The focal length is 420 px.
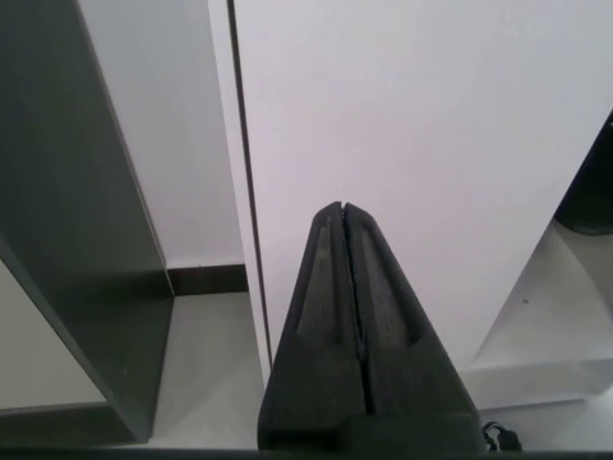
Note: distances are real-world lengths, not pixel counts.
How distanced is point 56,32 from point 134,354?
0.349 metres

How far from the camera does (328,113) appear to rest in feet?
0.772

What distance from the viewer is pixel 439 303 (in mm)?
373

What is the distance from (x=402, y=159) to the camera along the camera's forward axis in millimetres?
262

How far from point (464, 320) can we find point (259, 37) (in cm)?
31.6

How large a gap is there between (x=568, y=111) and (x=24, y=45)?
14.91 inches

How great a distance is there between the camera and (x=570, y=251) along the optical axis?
59.3 cm

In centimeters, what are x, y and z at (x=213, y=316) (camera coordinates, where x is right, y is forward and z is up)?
(-14.7, 66.5, -13.7)

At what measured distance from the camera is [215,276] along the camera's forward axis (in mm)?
674

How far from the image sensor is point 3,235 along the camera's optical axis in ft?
0.913

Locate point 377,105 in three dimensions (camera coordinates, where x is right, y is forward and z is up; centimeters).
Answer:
(4.0, 23.6, 7.0)

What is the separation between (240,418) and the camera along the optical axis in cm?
55.8

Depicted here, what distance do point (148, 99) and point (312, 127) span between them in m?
0.308

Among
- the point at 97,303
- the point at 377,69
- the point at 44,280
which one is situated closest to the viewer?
the point at 377,69

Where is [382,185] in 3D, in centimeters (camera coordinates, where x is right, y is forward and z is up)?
(5.0, 27.5, 2.9)

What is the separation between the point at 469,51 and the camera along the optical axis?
22.1cm

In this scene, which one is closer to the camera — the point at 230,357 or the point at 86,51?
the point at 86,51

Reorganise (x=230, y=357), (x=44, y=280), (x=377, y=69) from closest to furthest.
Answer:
(x=377, y=69) → (x=44, y=280) → (x=230, y=357)

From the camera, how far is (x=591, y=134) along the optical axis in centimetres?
26.6

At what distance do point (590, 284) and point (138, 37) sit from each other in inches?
24.60

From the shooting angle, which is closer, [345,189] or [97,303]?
[345,189]

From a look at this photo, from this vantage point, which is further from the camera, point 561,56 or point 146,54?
point 146,54

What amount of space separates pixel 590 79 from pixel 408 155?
110 mm
